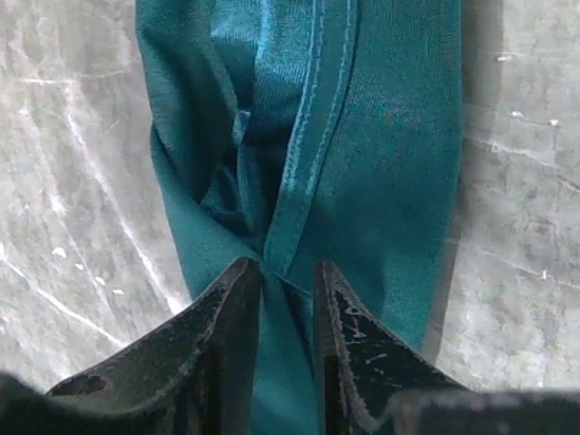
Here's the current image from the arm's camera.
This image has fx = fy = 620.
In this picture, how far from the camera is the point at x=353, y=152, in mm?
148 mm

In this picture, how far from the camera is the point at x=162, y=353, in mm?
90 mm

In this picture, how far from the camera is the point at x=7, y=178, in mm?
245 mm

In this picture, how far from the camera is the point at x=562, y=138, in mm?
145 mm

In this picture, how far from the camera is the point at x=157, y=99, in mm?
176 mm

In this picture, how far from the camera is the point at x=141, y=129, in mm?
206 mm

